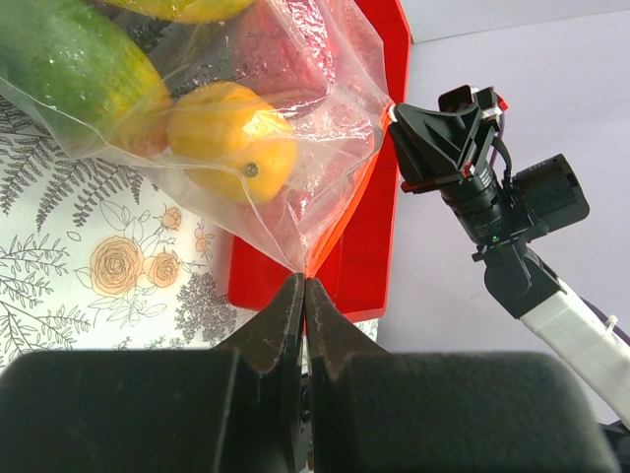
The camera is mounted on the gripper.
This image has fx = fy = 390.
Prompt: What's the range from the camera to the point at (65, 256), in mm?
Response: 225mm

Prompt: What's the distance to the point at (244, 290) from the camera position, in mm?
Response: 349mm

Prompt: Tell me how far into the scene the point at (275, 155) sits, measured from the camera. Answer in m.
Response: 0.151m

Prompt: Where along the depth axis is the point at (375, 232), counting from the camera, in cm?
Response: 56.6cm

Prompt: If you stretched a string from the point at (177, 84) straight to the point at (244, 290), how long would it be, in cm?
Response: 21.7cm

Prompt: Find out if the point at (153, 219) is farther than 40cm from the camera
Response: No

